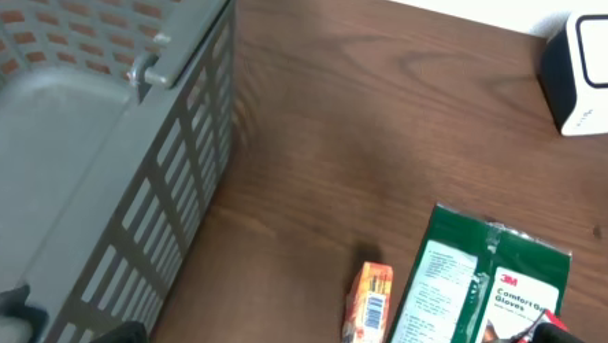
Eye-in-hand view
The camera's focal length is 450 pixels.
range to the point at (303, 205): 45.2 centimetres.
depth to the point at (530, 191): 47.5 centimetres.
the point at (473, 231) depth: 43.4 centimetres.
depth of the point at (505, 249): 41.9 centimetres.
